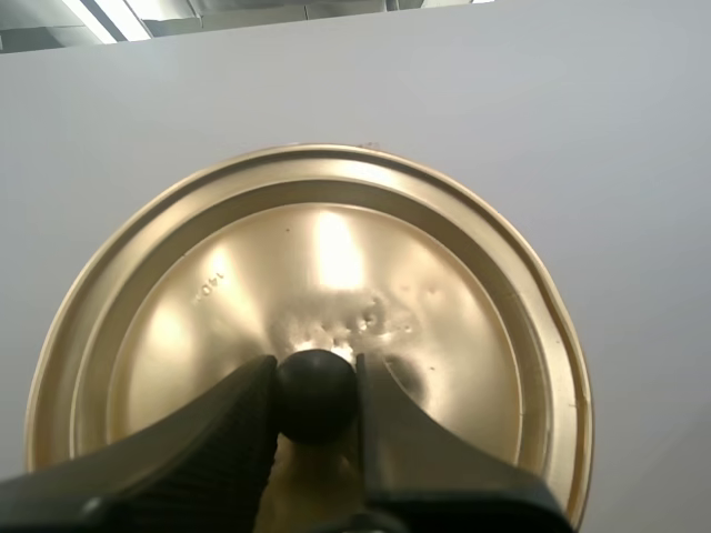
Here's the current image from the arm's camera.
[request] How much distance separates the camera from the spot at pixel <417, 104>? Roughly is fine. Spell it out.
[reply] thirty-seven centimetres
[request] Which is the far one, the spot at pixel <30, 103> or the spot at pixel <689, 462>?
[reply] the spot at pixel <689, 462>
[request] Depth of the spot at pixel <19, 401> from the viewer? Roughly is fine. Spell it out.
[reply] thirty-six centimetres
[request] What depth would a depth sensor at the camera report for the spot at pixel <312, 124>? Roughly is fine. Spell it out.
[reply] thirty-seven centimetres
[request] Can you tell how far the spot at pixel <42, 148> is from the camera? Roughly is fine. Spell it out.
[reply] thirty-five centimetres
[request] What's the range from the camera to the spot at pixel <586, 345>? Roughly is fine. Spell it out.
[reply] forty-one centimetres
